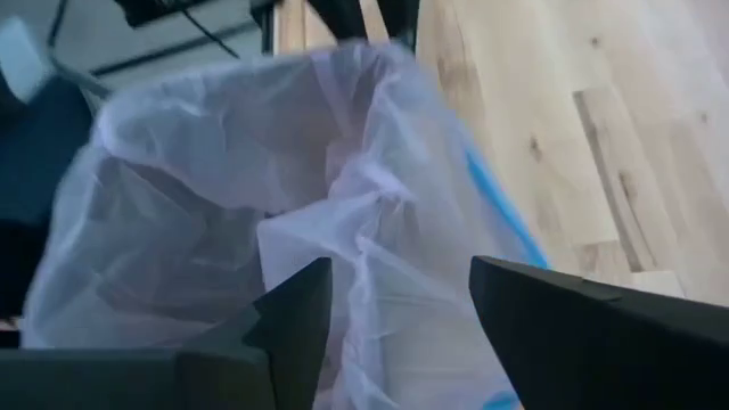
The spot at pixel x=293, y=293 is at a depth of 8 cm.
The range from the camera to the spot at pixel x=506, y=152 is 40 cm.
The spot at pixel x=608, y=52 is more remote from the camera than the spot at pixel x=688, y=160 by 6 cm.
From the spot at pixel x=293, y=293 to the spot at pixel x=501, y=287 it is 5 cm.
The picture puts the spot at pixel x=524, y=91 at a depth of 42 cm.
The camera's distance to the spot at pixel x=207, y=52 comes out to 171 cm.
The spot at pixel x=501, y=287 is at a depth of 8 cm.
